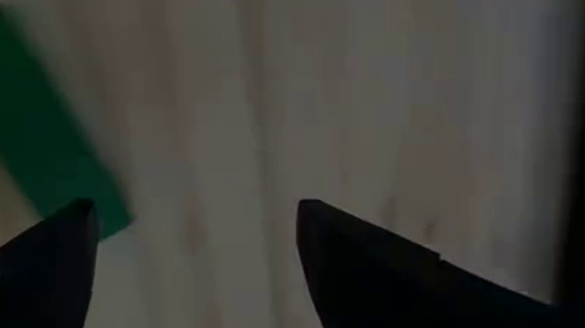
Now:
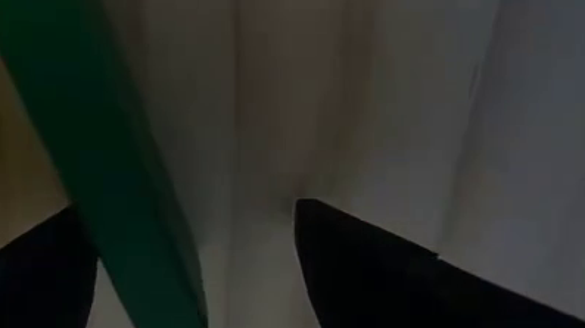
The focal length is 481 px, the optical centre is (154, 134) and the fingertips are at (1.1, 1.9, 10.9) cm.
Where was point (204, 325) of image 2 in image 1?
[127, 223]
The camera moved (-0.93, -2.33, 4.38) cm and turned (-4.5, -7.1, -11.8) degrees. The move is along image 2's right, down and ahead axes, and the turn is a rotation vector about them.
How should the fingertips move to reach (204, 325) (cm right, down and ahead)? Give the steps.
In image 1: (127, 223)
Lens distortion: small
With the camera's turn undone = (127, 223) rotated by (4.5, 7.1, 11.8) degrees = (173, 183)
Shift in y = 183 - 325 = -142 px
Pixels from centre = 183 - 134 = 49 px
Depth = (focal length · move down - pixels from centre · move ahead) / shift = (481 · (-2.33) - 49 · 4.38) / (-142) = (-1120.73 - 214.62) / (-142) = -1335.35 / (-142) = 9.4 cm
Right of the camera = (x - centre x) · depth / focal length = (204 - 154) · 9.4 / 481 = 1.0 cm
Down from the camera = (y - centre y) · depth / focal length = (325 - 134) · 9.4 / 481 = 3.7 cm
From the fingertips = (right, down, depth) - fingertips = (1.0, 3.7, 9.4) - (1.1, 1.9, 10.9) = (-0.1, 1.8, -1.5) cm
Between the fingers? maybe
